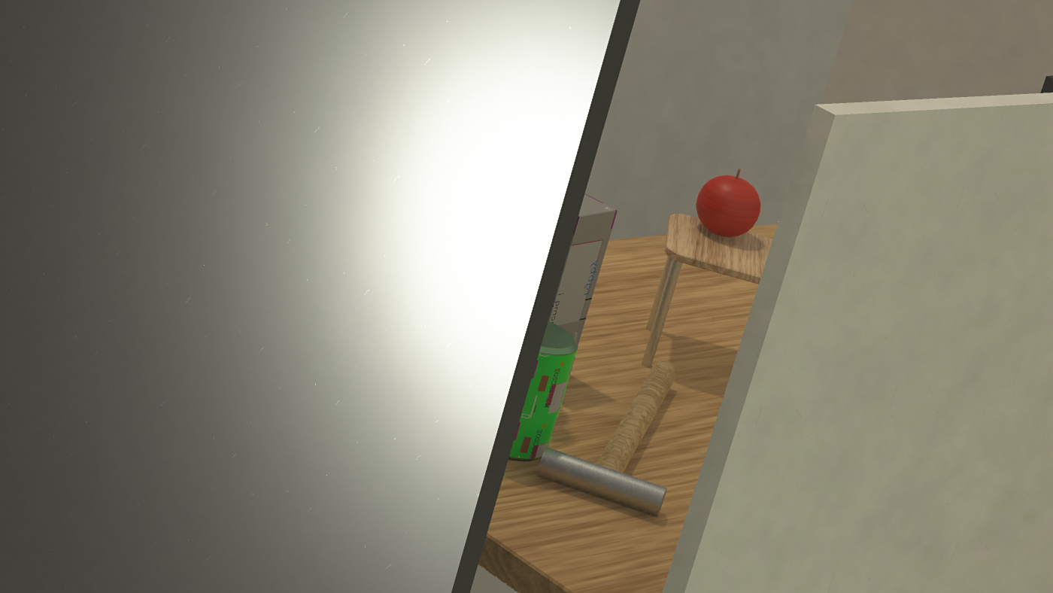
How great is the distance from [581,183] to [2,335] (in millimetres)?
639

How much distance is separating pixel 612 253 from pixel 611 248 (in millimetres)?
13

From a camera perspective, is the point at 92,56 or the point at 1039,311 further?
the point at 1039,311

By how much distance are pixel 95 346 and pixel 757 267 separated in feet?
2.56

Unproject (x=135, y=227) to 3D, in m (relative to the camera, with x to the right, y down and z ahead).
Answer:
(-0.300, -0.053, 2.286)

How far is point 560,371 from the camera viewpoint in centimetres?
257.7

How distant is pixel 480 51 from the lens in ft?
6.62

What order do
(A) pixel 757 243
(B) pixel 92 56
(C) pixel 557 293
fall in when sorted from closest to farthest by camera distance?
(B) pixel 92 56, (C) pixel 557 293, (A) pixel 757 243

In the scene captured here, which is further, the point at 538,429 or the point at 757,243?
the point at 757,243

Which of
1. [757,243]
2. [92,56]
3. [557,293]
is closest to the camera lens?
[92,56]

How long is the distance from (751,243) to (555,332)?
397 mm

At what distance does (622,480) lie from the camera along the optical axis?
2561mm

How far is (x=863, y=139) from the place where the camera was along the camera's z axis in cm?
219.5

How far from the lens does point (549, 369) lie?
2569 millimetres

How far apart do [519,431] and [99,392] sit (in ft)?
1.37

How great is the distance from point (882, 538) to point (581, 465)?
272mm

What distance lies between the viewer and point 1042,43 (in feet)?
18.67

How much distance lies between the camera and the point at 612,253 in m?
3.18

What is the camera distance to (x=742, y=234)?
116.32 inches

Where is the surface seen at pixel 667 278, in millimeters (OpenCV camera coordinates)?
(136, -17, 2867)

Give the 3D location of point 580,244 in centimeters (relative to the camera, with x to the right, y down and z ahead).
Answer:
(4.9, -4.7, 274.1)

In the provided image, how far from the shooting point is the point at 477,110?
2025 millimetres

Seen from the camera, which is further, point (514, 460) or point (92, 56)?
point (514, 460)
